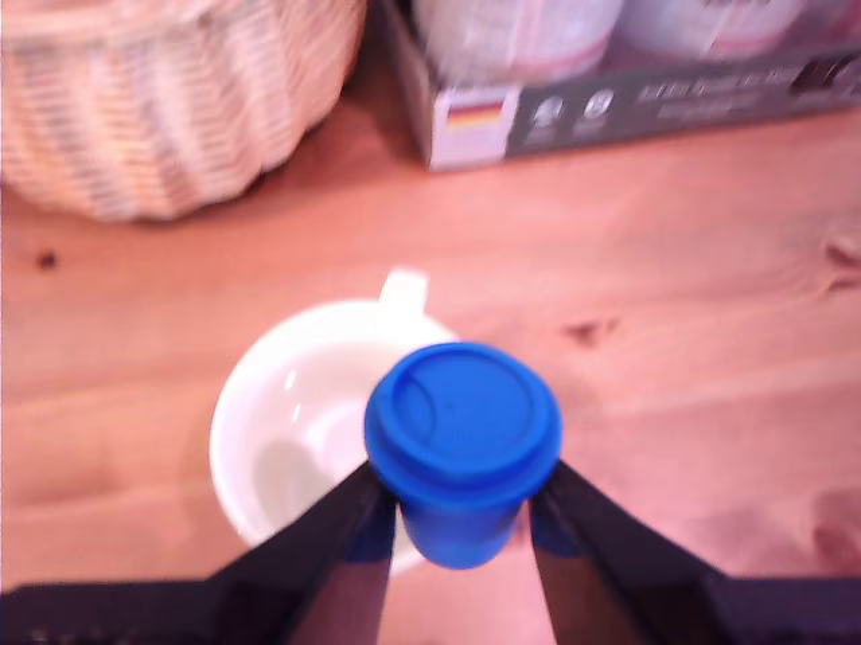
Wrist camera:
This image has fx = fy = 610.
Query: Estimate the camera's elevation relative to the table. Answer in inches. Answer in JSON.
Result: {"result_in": 10.0}
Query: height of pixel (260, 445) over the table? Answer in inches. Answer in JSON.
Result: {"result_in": 2.2}
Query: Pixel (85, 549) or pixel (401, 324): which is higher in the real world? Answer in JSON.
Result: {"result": "pixel (401, 324)"}
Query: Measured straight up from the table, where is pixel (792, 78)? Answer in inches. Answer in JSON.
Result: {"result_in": 1.4}
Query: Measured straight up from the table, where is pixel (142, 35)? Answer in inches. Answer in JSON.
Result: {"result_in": 4.4}
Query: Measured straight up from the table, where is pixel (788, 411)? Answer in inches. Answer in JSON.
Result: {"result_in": 0.0}
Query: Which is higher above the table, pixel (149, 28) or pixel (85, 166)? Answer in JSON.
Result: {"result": "pixel (149, 28)"}
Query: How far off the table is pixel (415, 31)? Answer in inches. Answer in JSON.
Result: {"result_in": 2.1}
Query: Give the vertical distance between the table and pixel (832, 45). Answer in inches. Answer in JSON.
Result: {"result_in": 2.1}
